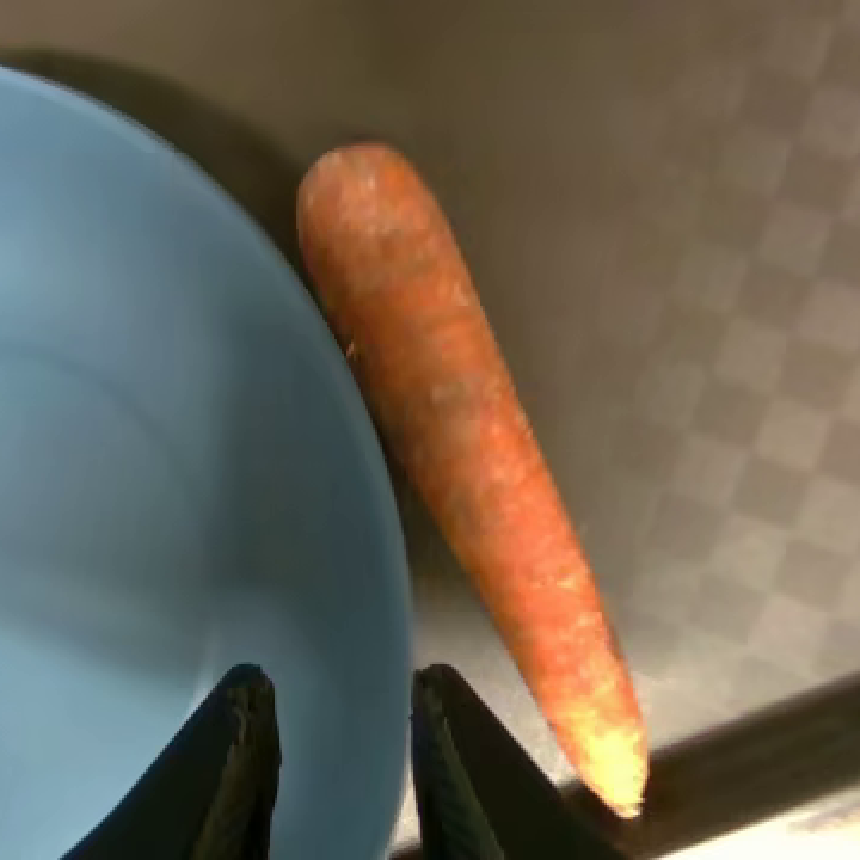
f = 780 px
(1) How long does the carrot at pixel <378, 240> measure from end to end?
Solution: 0.131 meters.
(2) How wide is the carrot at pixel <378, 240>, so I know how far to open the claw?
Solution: 0.022 meters.
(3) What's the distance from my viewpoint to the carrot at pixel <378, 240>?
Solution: 0.138 meters.
